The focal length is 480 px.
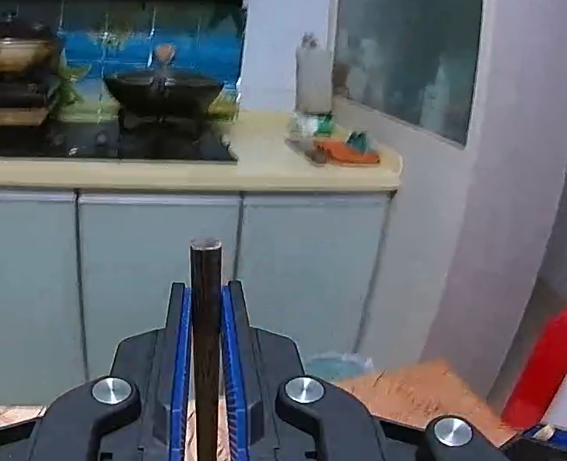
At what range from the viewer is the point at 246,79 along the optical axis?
152.1cm

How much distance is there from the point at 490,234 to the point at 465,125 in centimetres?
23.7

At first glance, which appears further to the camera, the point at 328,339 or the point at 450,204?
the point at 328,339

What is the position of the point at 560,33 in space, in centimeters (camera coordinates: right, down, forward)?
(61.5, -39.0, 84.3)

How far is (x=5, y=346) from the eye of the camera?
3.467ft

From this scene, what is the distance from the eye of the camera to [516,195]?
960mm

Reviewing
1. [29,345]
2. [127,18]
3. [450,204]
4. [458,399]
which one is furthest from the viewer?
[127,18]

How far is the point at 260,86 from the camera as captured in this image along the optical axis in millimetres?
1547

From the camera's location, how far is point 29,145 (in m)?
1.03

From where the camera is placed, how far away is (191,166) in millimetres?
1057

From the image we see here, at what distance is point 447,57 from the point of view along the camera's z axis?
95.8cm

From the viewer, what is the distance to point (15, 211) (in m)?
0.93

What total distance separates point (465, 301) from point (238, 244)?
546 millimetres

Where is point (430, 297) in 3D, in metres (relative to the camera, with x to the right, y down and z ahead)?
(0.335, 0.153, 1.048)

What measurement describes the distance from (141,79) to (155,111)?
9.9cm

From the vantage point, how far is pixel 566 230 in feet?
6.81

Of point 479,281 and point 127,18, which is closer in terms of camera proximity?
point 479,281

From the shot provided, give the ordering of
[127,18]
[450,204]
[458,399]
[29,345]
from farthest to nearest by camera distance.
1. [127,18]
2. [29,345]
3. [450,204]
4. [458,399]

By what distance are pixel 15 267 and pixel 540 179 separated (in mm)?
1208

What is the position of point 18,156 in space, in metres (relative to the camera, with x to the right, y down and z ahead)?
(-0.592, -0.160, 0.951)

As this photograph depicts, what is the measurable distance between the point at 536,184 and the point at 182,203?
79.8cm

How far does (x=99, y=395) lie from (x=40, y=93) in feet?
3.66
